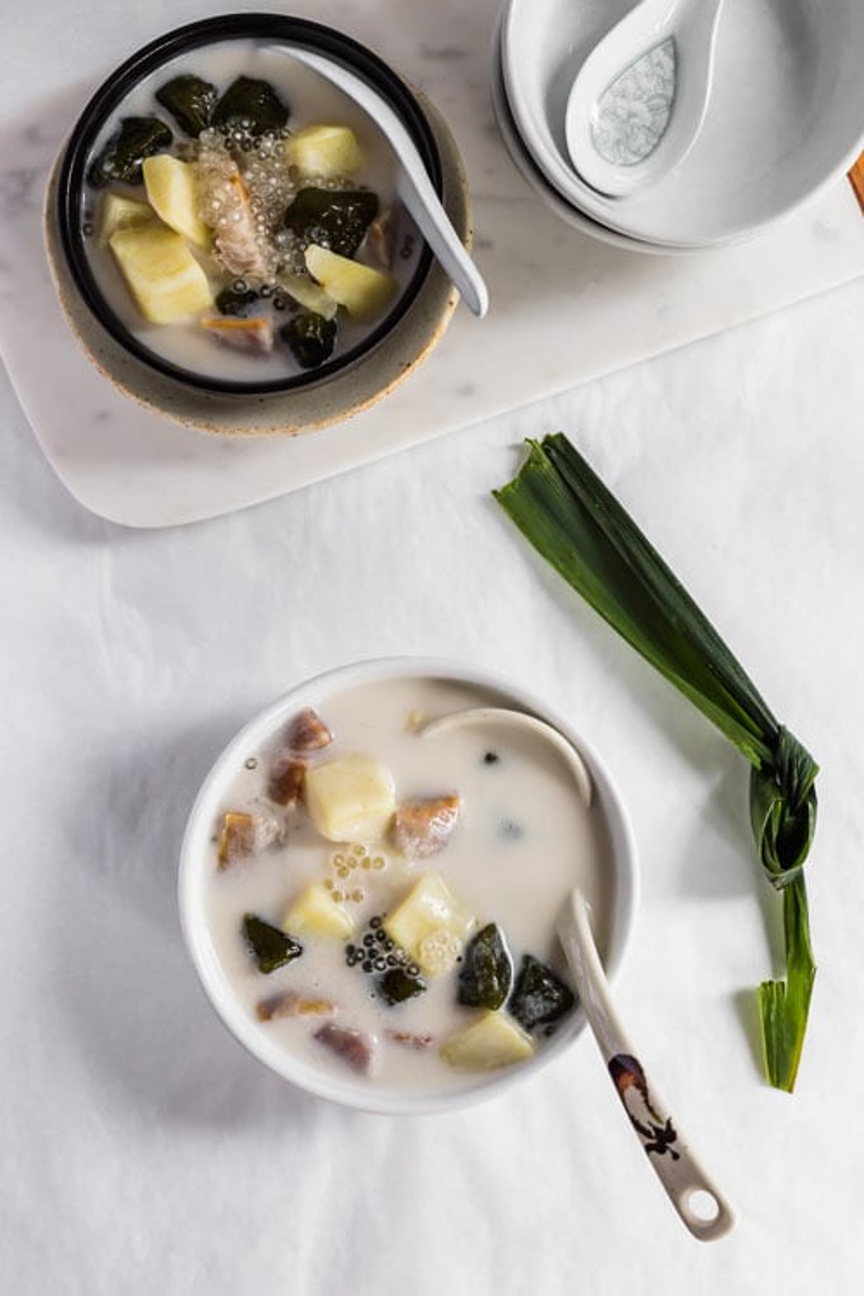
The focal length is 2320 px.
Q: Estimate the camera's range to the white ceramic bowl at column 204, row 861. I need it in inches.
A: 26.5in.
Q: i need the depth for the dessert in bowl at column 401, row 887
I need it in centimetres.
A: 67.6cm.
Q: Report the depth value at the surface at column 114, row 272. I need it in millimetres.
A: 670mm.
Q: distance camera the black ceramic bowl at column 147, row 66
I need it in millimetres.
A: 665mm.
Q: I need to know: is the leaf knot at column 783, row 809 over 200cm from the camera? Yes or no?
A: No.
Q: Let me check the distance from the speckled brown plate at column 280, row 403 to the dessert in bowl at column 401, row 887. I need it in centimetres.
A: 14.6cm.
